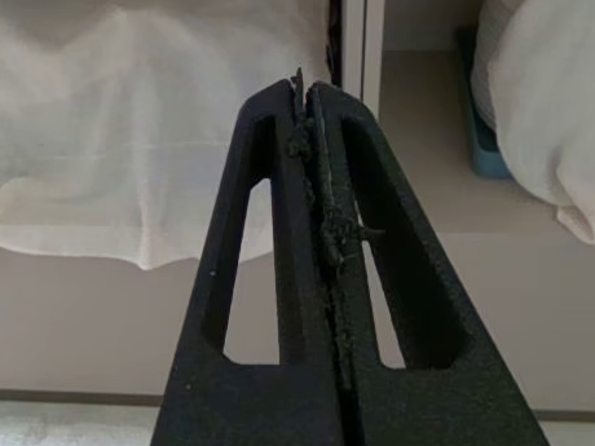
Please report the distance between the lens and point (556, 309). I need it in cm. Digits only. 104.7
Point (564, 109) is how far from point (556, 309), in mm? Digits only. 262
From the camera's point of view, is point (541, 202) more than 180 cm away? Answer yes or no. no
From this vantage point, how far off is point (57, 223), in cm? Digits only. 96.3
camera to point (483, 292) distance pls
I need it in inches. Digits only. 40.3
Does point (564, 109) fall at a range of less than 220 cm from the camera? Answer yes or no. yes
